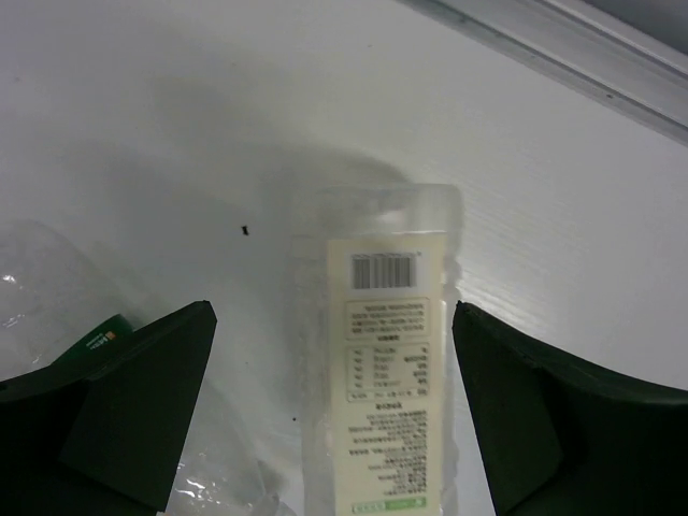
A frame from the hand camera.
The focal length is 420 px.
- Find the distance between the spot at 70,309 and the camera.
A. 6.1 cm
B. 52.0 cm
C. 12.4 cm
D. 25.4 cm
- D
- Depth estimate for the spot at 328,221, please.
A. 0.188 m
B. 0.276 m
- A
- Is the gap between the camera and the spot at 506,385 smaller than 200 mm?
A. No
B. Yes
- B
